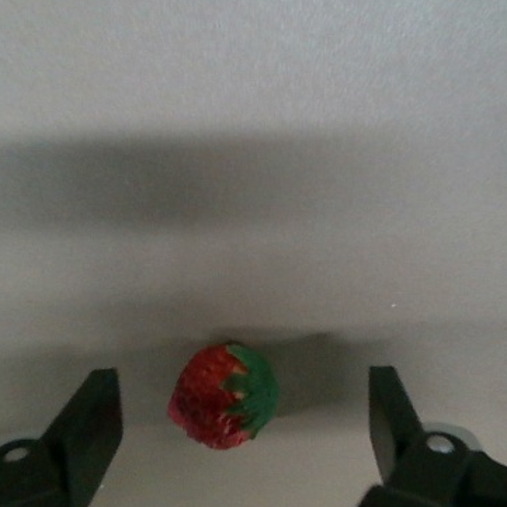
Question: Does the small red strawberry seen at (x=225, y=398) have a width larger than 0.46 in? (Y/N)
Answer: Y

Question: Estimate how far from the lens the small red strawberry seen at (x=225, y=398) is.
Answer: 6.1 in

